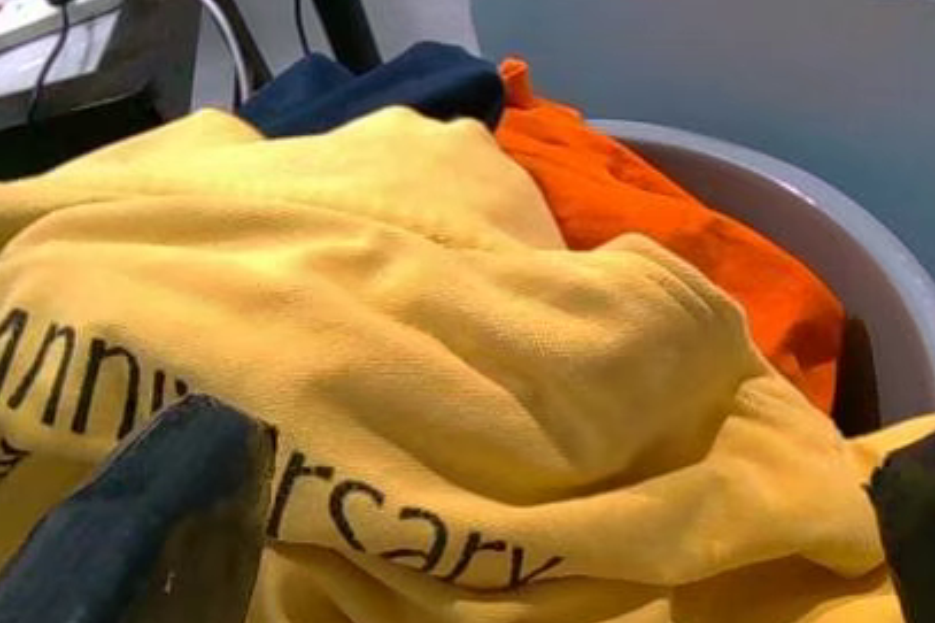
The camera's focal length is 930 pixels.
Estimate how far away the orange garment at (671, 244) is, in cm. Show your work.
True size ≈ 15.2 cm
Endpoints: (501, 121), (836, 364)
Size in pixels = sqrt((836 - 501)^2 + (364 - 121)^2) = 414 px
Depth = focal length * true size / size in pixels = 930 * 15.2 / 414 = 34.1 cm
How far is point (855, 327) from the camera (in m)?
0.336
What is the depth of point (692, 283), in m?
0.236
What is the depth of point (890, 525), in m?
0.101
